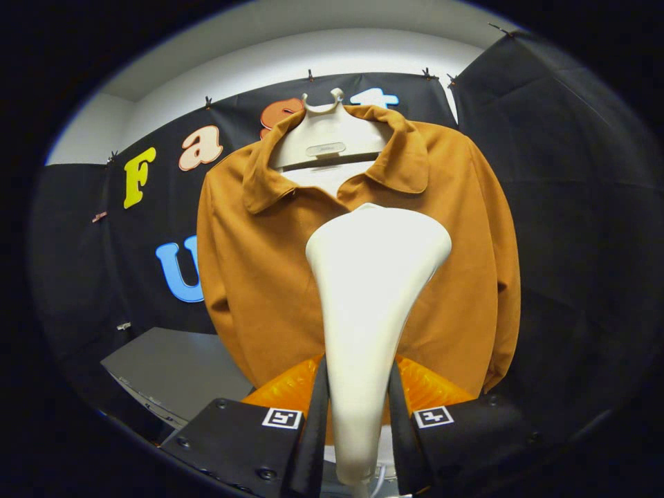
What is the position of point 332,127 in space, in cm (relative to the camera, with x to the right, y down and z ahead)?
(-0.5, -18.7, 26.4)

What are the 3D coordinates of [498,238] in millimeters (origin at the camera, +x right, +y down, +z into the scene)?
(219, -18, 242)

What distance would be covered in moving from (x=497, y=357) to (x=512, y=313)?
0.104 meters

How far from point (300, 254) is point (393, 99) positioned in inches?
36.90

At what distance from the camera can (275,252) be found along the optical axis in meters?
0.276

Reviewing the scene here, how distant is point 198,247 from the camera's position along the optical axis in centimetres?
30.2

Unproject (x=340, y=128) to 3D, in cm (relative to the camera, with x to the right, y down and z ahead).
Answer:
(0.6, -18.3, 26.2)

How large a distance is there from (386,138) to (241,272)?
27.5cm

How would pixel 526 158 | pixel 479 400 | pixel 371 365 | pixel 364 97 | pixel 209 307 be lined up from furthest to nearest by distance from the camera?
pixel 364 97
pixel 526 158
pixel 209 307
pixel 371 365
pixel 479 400

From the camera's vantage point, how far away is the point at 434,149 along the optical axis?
0.806ft

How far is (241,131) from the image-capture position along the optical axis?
781 millimetres

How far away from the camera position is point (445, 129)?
0.254 meters

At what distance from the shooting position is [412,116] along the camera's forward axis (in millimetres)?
764

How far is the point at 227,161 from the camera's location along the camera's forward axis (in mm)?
295

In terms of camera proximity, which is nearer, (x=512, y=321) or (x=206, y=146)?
(x=512, y=321)

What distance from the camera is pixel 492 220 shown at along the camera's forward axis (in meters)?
0.243

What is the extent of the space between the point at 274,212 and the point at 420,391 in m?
0.253

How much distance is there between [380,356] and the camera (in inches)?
4.10

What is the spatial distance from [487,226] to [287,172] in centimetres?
26.5

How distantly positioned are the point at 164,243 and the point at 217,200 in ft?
2.692

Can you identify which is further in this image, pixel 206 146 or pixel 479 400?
pixel 206 146

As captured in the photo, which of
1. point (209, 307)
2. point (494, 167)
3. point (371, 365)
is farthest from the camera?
point (494, 167)

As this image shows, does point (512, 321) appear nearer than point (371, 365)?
No
